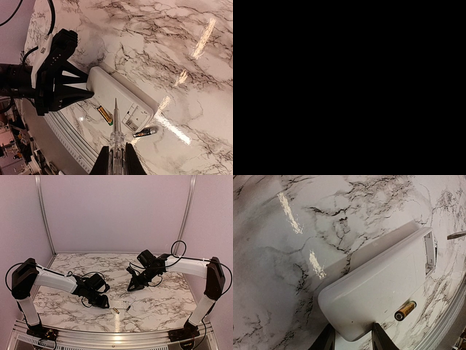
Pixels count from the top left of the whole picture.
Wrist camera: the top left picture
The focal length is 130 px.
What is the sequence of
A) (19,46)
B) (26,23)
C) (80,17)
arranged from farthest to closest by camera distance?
(19,46)
(26,23)
(80,17)

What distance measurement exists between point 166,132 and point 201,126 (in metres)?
0.056

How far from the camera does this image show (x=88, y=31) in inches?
9.29

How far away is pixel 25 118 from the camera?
0.699 meters

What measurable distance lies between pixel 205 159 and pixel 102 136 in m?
0.211

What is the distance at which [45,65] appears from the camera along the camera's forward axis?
13.7 centimetres

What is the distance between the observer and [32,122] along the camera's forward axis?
57.5cm

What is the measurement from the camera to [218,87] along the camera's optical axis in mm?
125

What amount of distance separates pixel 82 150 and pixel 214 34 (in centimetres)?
39.2

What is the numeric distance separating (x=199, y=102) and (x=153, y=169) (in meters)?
0.154

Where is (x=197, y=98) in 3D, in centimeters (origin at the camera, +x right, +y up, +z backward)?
(11.4, -1.6, -14.5)

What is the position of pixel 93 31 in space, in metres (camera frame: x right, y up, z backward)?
(-0.039, 0.109, -0.229)

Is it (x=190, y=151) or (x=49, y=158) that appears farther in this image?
(x=49, y=158)

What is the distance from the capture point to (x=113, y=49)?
21.0cm

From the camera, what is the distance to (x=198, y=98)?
0.472ft

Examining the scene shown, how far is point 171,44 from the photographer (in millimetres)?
155

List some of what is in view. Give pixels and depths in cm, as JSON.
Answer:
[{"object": "golden-orange battery", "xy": [104, 114], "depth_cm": 23.2}, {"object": "thin grey rod", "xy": [115, 116], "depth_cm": 12.0}]

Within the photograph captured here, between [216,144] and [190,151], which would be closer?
[216,144]
